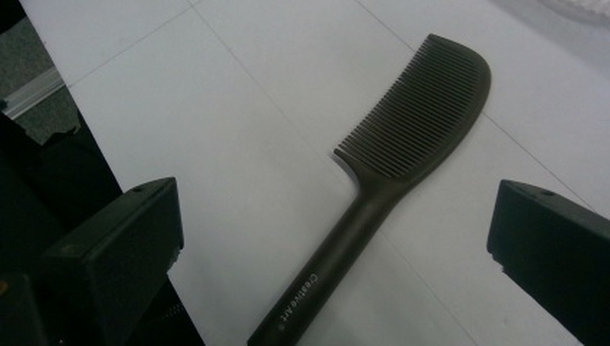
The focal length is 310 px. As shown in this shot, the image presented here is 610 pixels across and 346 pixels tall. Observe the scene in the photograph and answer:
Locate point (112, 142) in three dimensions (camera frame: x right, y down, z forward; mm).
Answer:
(-126, -20, 204)

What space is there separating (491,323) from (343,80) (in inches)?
6.14

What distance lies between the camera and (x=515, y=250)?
0.083 metres

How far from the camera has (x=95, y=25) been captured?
0.237 metres

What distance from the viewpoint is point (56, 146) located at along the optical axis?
11.63 inches

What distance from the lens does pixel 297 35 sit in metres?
0.215

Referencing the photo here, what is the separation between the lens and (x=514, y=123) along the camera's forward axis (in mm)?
179

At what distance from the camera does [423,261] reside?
0.162 meters

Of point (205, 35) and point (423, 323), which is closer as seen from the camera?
point (423, 323)

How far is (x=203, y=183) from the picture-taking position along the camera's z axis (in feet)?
0.620

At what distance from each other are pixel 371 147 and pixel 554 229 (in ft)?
0.369

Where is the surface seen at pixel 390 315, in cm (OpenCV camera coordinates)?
(4.3, 7.2, 15.7)

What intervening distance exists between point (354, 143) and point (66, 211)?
8.44 inches

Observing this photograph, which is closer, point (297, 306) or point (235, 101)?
point (297, 306)

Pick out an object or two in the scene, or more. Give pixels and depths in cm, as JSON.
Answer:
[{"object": "black comb", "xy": [417, 123], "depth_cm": 18.0}]

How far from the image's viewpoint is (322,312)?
16.1 cm

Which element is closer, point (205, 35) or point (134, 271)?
point (134, 271)

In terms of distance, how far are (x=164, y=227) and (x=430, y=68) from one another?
0.179m
